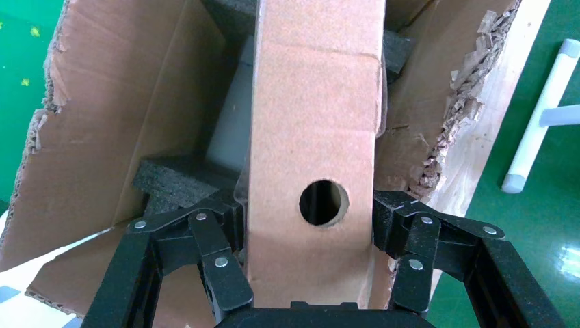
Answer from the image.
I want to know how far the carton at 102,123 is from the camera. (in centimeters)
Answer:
It's roughly 29.8 cm from the lens.
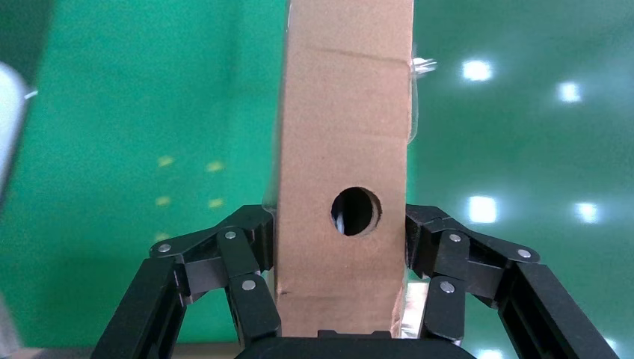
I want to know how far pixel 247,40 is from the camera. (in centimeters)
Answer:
It's roughly 58.2 cm from the lens.
